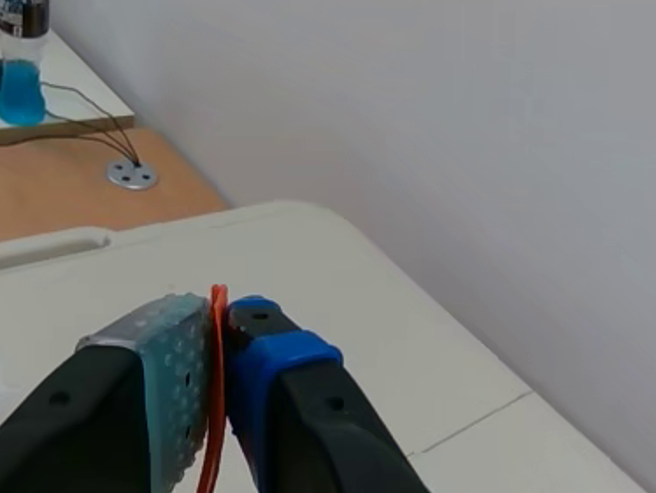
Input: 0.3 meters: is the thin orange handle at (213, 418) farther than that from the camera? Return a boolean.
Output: False
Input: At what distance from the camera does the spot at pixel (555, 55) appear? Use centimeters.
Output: Approx. 60.2 centimeters.
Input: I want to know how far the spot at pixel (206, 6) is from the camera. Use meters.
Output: Approx. 0.930 meters.
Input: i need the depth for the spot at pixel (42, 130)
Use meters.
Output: Approx. 1.001 meters.
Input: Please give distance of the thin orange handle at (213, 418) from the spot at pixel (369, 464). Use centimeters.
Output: Approx. 5.7 centimeters.
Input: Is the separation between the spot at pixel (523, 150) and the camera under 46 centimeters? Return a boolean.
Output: False
